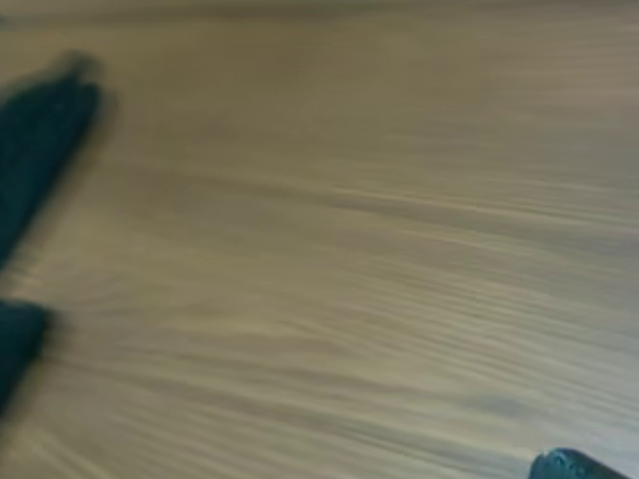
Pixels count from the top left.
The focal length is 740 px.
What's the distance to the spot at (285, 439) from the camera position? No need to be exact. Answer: 39 centimetres or so.
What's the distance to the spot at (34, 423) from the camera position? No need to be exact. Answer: 46 centimetres or so.
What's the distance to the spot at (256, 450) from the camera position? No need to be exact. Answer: 39 centimetres or so.
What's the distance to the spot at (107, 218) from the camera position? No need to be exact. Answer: 55 centimetres or so.
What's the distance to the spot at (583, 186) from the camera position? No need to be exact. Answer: 40 centimetres or so.
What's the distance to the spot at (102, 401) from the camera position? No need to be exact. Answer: 45 centimetres or so.
